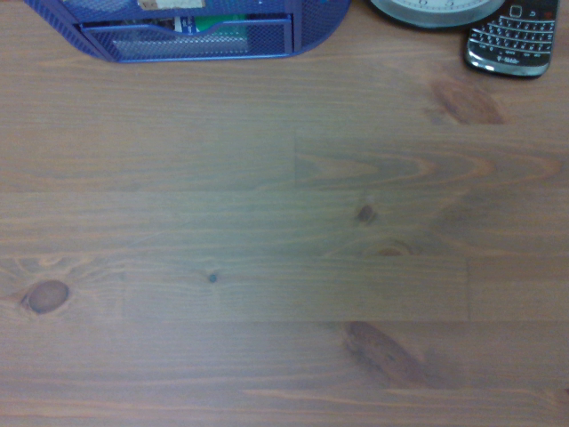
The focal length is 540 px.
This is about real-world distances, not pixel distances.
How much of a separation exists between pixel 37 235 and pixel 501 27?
0.39 metres

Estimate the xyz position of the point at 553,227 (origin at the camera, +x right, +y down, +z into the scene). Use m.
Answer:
(0.202, 0.014, 0.412)

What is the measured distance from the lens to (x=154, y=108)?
430mm

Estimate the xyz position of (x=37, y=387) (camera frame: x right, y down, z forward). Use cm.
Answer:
(-18.5, 13.4, 40.7)

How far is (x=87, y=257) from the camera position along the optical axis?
417 mm

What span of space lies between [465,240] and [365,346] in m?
0.11

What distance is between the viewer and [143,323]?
16.12 inches

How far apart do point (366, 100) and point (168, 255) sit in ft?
0.65

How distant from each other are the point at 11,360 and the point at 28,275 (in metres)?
0.07

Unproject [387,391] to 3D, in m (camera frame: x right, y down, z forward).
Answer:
(0.075, 0.135, 0.400)

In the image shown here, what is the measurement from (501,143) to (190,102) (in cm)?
24.5

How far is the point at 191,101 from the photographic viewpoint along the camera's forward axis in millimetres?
431

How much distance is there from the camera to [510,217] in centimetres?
41.3

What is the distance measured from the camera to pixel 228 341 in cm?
40.6

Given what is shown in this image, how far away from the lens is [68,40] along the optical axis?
1.325 ft

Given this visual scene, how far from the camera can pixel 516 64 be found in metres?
0.42

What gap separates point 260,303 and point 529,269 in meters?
0.20

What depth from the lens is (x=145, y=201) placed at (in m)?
0.42
